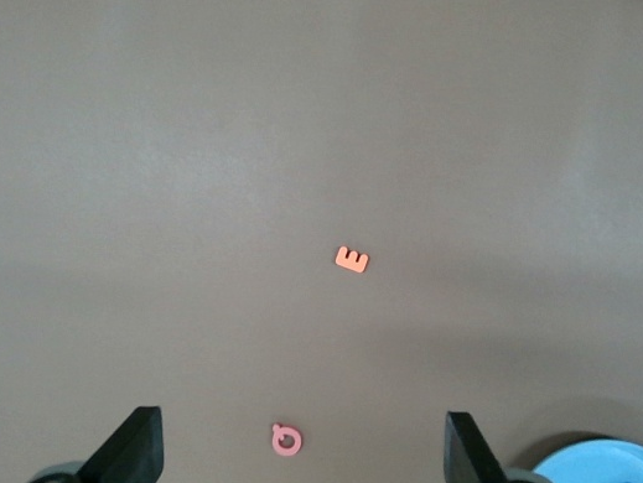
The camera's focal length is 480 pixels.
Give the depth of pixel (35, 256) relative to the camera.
Maybe 54.2 cm.

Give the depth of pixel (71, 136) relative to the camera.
Maybe 53.3 cm.

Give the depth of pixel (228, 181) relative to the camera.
Maybe 52.5 cm.

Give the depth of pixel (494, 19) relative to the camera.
Maybe 50.1 cm.

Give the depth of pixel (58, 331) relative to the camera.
Maybe 54.4 cm.

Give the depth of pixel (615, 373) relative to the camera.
Maybe 50.9 cm.

